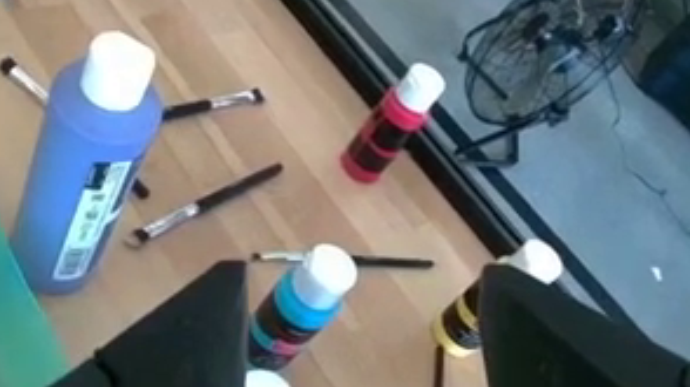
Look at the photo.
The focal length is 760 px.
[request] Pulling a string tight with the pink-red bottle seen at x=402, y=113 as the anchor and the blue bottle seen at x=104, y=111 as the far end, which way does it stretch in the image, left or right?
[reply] left
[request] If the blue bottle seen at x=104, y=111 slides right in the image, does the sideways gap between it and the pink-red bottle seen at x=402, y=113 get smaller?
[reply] yes
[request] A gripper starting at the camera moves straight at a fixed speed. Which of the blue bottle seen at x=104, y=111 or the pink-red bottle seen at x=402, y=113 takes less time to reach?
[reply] the blue bottle
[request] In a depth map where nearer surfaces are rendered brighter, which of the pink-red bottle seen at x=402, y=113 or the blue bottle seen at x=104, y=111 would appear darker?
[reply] the pink-red bottle
